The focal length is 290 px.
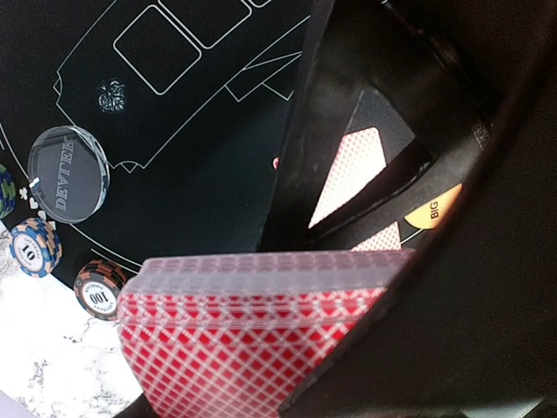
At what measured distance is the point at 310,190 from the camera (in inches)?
2.90

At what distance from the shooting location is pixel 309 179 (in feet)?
0.23

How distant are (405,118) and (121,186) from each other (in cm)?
15.5

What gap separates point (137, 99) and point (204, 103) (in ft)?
0.13

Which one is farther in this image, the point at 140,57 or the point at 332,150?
the point at 140,57

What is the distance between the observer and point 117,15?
120 millimetres

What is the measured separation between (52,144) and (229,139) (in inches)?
4.31

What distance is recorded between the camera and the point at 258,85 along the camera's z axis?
145 millimetres

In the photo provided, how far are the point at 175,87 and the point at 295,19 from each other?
0.07 meters

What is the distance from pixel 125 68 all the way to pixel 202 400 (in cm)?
16.1

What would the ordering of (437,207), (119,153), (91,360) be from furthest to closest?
(91,360), (437,207), (119,153)

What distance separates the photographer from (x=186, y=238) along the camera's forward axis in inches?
6.73

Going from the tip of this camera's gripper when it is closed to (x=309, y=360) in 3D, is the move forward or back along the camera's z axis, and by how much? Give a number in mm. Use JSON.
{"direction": "back", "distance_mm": 46}

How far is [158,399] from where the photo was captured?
51mm

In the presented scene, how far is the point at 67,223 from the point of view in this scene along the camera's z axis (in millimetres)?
159

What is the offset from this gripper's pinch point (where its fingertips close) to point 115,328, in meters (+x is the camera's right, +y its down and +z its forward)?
(-0.134, 0.037, 0.101)

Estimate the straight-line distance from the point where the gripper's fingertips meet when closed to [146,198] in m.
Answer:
0.12

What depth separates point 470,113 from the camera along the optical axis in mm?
65

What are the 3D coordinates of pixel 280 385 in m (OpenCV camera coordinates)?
(-0.001, 0.032, 0.049)

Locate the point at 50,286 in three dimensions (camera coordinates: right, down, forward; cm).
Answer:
(-18.4, 5.6, 17.7)

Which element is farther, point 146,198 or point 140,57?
point 146,198

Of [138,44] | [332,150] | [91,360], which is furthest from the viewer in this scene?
[91,360]

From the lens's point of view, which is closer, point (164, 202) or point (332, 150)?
point (332, 150)

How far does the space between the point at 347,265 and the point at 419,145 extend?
0.05 meters

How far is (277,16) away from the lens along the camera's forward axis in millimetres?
132

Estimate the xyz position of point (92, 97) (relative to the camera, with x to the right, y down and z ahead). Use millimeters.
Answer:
(-110, -67, 135)

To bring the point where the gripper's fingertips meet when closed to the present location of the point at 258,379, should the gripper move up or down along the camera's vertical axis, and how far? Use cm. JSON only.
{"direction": "up", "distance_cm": 2.3}
